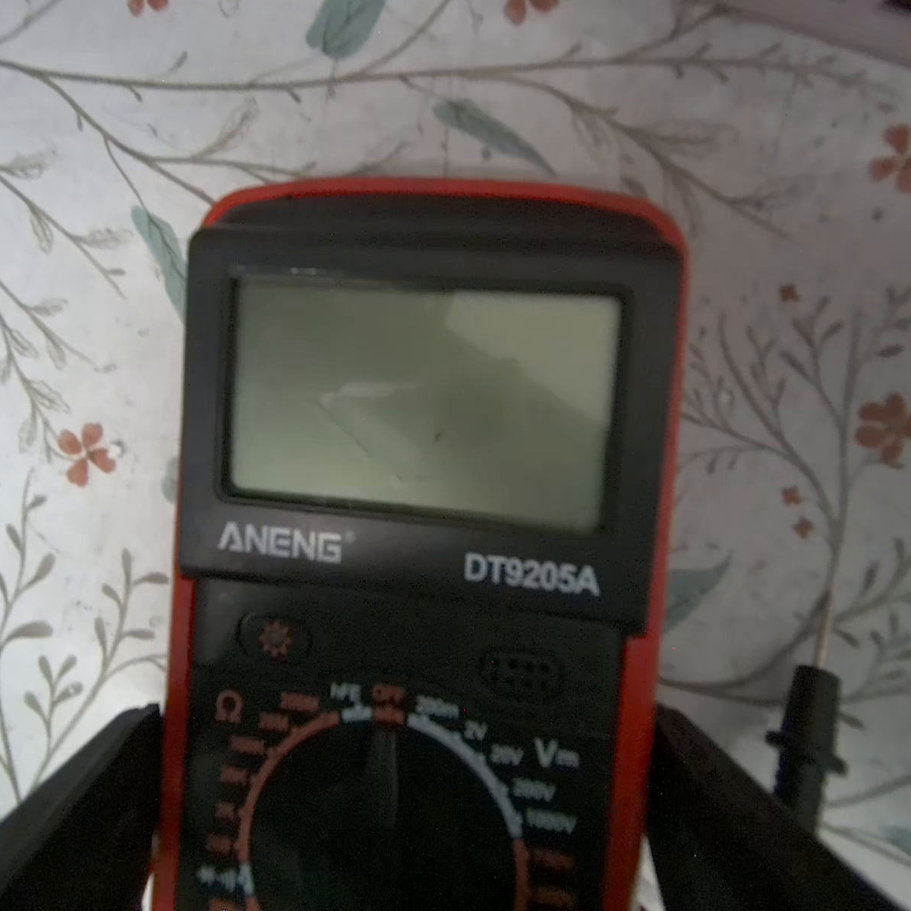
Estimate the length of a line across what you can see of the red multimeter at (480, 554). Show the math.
True size ≈ 7.5 cm
Edges: (177, 538), (664, 565)
Size in pixels = √((664 − 177)² + (565 − 538)²) = 488 px
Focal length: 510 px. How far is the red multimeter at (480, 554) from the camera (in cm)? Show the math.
Distance = focal length × true size ÷ size in pixels = 510 × 7.5 ÷ 488 = 7.8 cm
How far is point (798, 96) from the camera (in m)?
0.104
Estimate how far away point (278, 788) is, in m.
0.080
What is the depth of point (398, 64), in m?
0.113
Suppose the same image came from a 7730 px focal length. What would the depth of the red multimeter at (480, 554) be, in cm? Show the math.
Distance = focal length × true size ÷ size in pixels = 7730 × 7.5 ÷ 488 = 118.8 cm
